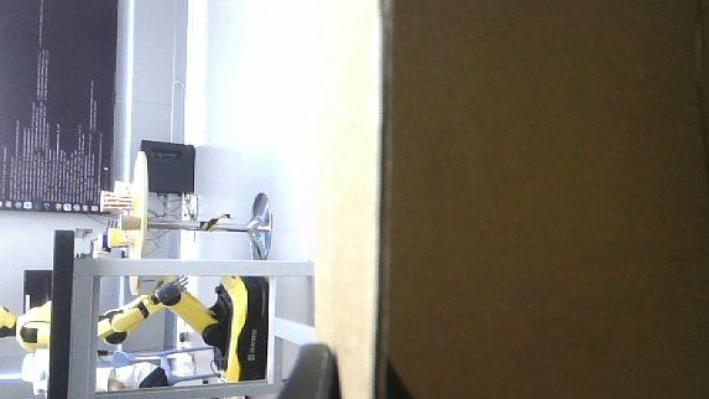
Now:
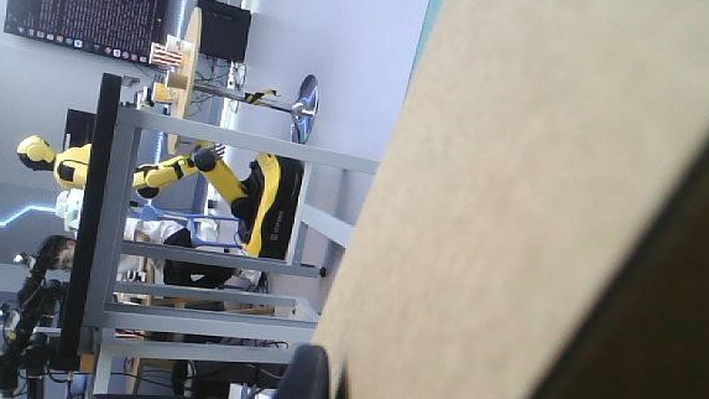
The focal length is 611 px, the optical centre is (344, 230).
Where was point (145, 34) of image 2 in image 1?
[93, 184]
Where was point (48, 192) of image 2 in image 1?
[13, 358]
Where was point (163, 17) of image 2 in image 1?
[110, 166]
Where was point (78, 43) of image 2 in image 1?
[28, 205]
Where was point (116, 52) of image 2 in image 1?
[67, 206]
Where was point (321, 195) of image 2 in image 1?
[290, 306]
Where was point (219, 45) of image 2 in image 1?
[168, 181]
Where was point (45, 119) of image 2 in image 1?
[2, 285]
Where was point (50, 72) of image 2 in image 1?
[2, 238]
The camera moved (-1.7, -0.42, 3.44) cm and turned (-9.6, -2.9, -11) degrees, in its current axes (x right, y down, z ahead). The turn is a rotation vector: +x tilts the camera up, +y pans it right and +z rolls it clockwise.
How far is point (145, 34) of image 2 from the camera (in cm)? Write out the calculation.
In image 1: (93, 184)
Lens distortion: small
With the camera's turn undone = (93, 184) rotated by (9.6, 2.9, 11) degrees = (144, 36)
Parallax in y = 36 - 34 = 2 px, too small to triangulate
Estimated depth ≈ 455.2 cm
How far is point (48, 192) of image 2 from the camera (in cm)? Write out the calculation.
In image 1: (13, 358)
Lens distortion: small
With the camera's turn undone = (13, 358) rotated by (9.6, 2.9, 11) degrees = (48, 193)
Parallax in y = 193 - 192 = 1 px, too small to triangulate
Estimated depth ≈ 446.2 cm
